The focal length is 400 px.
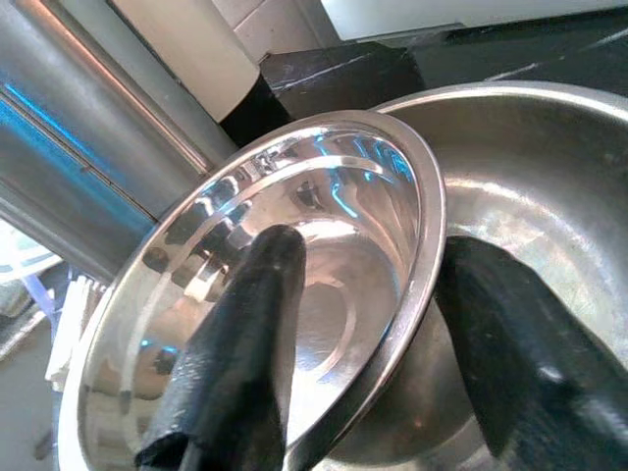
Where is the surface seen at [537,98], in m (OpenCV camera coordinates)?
(0.071, -0.041, 0.124)

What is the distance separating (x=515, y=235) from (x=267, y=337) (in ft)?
0.357

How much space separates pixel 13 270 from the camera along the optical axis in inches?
13.61

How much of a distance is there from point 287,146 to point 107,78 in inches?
3.55

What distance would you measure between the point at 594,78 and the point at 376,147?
0.118 m

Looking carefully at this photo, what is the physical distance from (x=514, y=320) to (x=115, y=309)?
15.7 cm

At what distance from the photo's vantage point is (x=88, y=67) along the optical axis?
0.170 metres

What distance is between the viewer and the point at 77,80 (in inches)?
6.65

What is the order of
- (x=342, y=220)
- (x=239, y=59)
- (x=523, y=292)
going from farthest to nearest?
(x=239, y=59) → (x=342, y=220) → (x=523, y=292)

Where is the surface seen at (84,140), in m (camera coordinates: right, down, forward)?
(-0.104, -0.040, 0.176)

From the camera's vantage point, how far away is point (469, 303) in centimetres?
7.6

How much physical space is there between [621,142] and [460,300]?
72mm

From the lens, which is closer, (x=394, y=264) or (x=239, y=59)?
(x=394, y=264)

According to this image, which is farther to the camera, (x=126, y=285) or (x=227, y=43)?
(x=227, y=43)

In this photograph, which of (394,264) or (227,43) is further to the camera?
(227,43)

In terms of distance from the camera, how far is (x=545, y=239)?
0.428 ft

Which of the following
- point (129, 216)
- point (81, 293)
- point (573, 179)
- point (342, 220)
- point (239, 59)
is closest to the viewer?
point (573, 179)

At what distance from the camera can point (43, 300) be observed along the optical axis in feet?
1.155

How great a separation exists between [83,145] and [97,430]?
4.72 inches

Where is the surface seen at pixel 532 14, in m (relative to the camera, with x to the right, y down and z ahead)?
(0.141, -0.139, 0.252)

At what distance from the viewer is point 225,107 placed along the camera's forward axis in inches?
12.07

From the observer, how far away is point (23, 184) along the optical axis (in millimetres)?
181

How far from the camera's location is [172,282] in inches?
7.00
